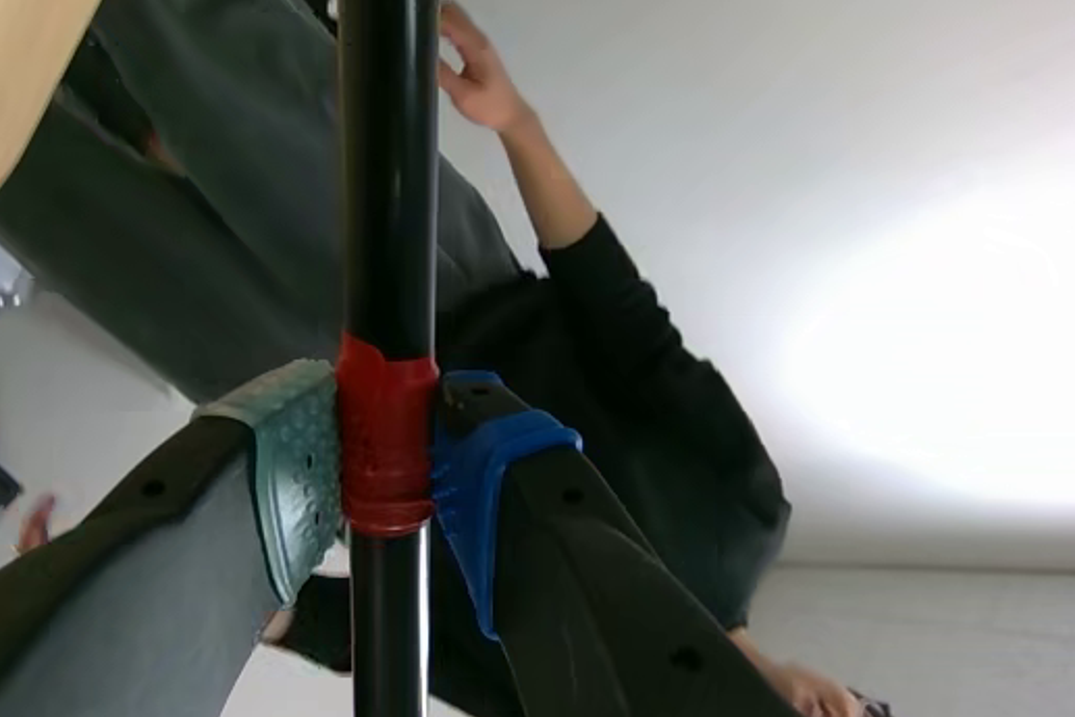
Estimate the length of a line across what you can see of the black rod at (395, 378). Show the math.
Actual size ~ 1.4 cm
Edges: (339, 378), (435, 378)
Size in the image = 435 - 339 = 96 px
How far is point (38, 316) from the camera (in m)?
2.231
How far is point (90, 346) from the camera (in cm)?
227.5
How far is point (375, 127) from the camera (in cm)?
10.5
